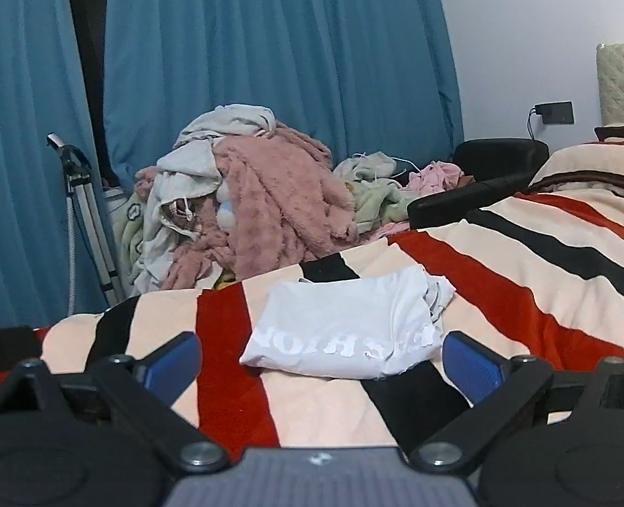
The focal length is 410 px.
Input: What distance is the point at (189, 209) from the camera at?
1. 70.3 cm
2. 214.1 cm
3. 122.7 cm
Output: 3.
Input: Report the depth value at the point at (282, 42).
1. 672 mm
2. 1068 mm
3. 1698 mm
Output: 3.
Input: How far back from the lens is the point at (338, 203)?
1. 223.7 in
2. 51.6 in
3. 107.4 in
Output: 2.
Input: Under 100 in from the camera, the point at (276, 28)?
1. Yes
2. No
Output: 1.
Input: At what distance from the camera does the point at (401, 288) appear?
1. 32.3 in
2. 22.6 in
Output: 2.
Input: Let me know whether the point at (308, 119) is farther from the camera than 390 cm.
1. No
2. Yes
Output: 1.
